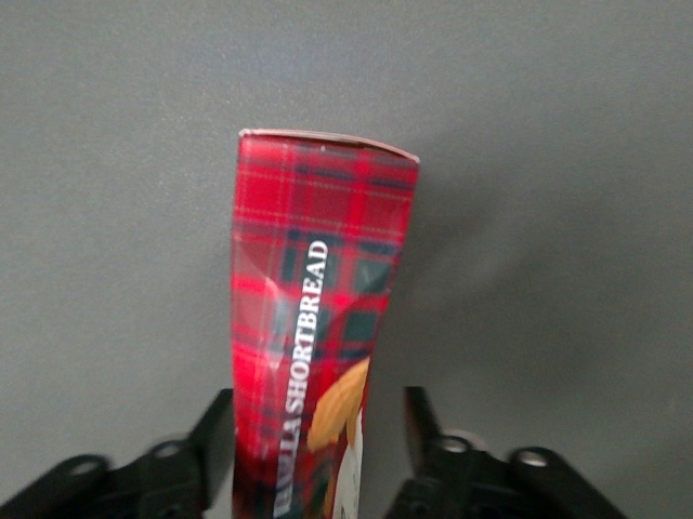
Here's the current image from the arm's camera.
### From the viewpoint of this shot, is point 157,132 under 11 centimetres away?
No

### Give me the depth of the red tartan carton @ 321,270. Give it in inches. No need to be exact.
4 inches

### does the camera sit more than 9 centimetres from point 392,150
Yes

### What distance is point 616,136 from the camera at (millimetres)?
188 millimetres

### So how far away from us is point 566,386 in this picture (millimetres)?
218 millimetres

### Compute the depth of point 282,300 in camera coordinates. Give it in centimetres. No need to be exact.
11 centimetres

